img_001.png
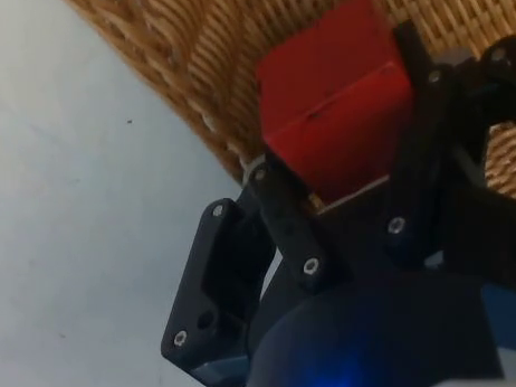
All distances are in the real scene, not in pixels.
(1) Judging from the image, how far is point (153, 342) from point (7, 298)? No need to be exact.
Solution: 0.10 metres
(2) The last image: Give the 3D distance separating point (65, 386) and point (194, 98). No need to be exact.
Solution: 0.31 metres
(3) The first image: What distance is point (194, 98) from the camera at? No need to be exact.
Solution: 0.26 metres
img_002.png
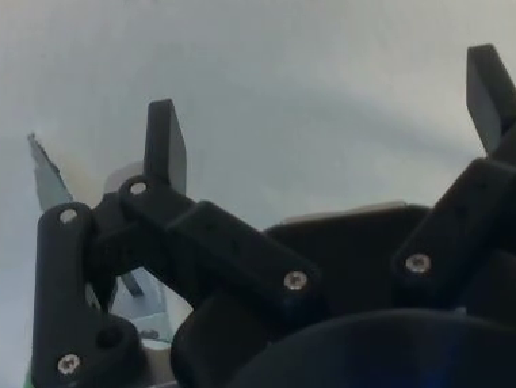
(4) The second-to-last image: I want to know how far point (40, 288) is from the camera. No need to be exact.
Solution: 0.42 metres
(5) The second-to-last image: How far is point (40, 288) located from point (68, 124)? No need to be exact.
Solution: 0.13 metres
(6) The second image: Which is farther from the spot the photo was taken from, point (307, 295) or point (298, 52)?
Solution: point (298, 52)
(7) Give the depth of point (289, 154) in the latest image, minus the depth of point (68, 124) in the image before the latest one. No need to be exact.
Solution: 0.14 metres
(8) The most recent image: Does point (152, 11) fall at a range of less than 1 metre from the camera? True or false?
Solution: true
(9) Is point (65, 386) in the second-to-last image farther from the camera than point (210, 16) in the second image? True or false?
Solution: true
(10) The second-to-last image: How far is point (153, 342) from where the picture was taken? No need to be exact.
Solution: 0.47 metres
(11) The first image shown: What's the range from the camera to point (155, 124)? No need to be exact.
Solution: 0.35 metres
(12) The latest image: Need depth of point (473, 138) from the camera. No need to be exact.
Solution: 0.49 metres
